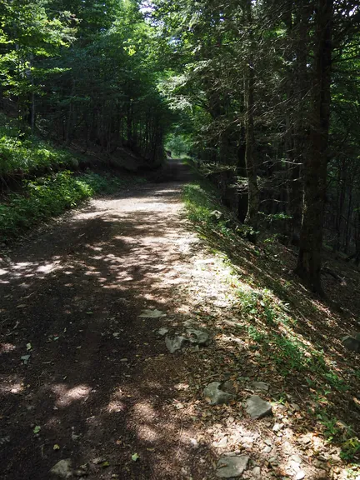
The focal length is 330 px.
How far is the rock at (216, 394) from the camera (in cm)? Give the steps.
Edges: (208, 384), (227, 402)
Actual size ~ 28.0 cm
Apparent size = sqrt((227 - 208)**2 + (402 - 384)**2) = 26 px
Depth = focal length * actual size / apparent size = 330 * 28.0 / 26 = 355.4 cm
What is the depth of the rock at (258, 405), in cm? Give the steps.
Edges: (245, 407), (271, 407)
Actual size ~ 26.7 cm
Apparent size = 271 - 245 = 26 px
Depth = focal length * actual size / apparent size = 330 * 26.7 / 26 = 338.9 cm
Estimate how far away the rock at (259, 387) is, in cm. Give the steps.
Edges: (251, 385), (268, 387)
Actual size ~ 19.2 cm
Apparent size = sqrt((268 - 251)**2 + (387 - 385)**2) = 17 px
Depth = focal length * actual size / apparent size = 330 * 19.2 / 17 = 372.7 cm
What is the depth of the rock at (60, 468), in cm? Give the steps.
Edges: (50, 470), (72, 470)
Actual size ~ 18.2 cm
Apparent size = 72 - 50 = 22 px
Depth = focal length * actual size / apparent size = 330 * 18.2 / 22 = 273.0 cm
